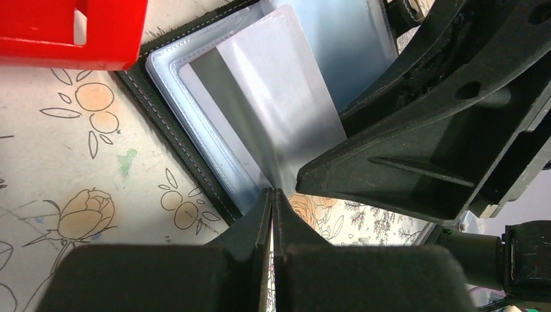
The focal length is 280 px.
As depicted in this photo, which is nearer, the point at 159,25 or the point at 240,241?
the point at 240,241

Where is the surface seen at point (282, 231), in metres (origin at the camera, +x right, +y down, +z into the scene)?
(0.002, 0.023, 0.088)

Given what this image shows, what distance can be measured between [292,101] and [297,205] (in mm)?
78

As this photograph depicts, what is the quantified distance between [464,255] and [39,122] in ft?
1.342

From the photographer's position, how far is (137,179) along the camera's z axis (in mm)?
114

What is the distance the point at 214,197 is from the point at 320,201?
90mm

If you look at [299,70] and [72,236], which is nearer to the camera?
[72,236]

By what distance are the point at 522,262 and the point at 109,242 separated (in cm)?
37.6

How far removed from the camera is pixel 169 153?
12.5cm

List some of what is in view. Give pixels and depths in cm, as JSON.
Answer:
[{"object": "grey-white credit card", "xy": [273, 110], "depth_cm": 12.9}]

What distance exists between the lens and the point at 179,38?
0.414ft

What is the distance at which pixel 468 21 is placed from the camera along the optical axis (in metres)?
0.132

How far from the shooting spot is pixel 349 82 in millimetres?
190

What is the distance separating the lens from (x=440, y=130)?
0.125 meters

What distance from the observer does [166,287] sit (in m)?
0.030

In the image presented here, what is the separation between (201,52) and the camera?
0.391 ft

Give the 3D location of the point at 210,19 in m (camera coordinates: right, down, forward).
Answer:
(-0.033, -0.071, 0.140)

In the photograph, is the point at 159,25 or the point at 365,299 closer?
the point at 365,299
